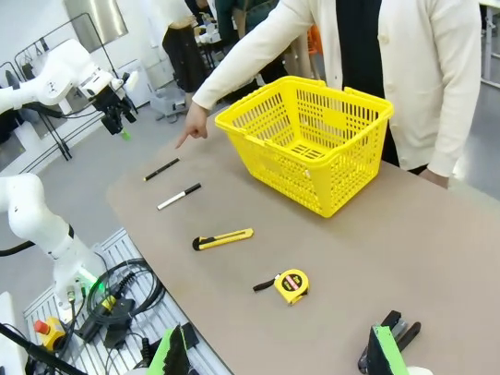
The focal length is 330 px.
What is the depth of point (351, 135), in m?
0.773
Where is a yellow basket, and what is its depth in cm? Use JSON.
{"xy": [306, 138], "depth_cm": 91.2}
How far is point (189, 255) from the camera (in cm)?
74.8
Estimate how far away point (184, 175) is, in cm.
97.2
